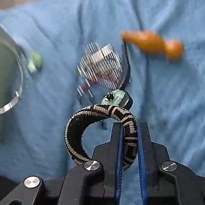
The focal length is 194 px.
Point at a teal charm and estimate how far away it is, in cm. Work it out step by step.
Pixel: (118, 96)
Edges: (105, 96), (132, 101)
Apparent size = √((132 - 105)² + (101 - 96)²) = 27 px
Real size ≈ 2.2 cm
Distance from the camera = focal length · real size / apparent size = 194 · 2.2 / 27 = 15.8 cm
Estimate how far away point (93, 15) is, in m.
0.318
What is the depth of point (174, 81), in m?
0.250
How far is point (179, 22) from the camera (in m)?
0.295
